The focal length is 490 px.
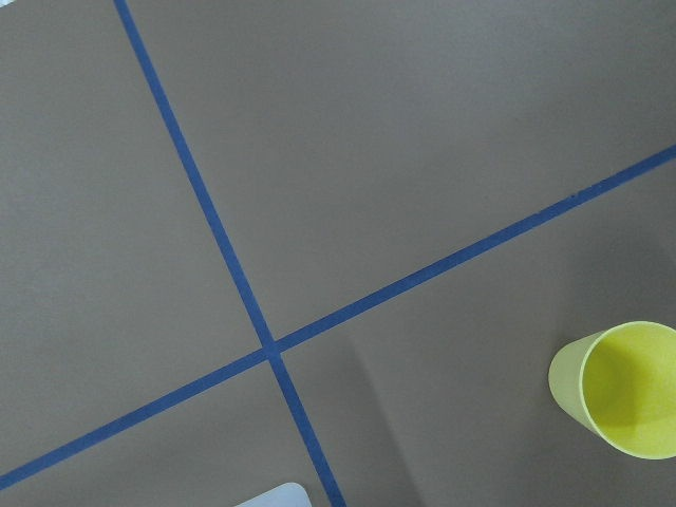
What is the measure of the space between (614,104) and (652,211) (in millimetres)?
93

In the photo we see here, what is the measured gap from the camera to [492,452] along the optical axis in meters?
0.355

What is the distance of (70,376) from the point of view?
15.18 inches

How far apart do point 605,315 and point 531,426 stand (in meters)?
0.100

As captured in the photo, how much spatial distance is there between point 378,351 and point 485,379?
0.081 meters

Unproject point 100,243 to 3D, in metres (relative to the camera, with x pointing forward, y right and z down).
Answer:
(0.404, -0.195, -0.011)

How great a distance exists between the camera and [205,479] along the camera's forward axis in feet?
1.197

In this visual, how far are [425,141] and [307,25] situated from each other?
0.147 metres

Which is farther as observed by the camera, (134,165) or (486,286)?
(134,165)

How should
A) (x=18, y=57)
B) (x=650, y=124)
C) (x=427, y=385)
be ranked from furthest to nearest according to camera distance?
(x=18, y=57) → (x=650, y=124) → (x=427, y=385)

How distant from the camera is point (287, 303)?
385 millimetres

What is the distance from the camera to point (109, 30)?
44.1 centimetres

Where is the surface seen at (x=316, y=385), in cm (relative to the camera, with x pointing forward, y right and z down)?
(37.2, -1.7, 9.7)

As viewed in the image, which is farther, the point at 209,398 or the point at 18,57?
the point at 18,57

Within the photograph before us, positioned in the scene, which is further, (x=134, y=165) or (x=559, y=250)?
(x=134, y=165)

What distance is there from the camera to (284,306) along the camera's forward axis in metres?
0.385

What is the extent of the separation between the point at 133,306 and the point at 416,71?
0.303 meters

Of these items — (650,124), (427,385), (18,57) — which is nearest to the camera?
(427,385)

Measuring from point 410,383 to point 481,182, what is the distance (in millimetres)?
168

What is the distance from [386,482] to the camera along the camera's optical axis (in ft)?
1.169

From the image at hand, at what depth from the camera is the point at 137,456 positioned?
37.1 cm

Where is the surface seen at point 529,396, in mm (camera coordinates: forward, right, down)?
(361, 140, 103)

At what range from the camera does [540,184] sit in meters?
0.389
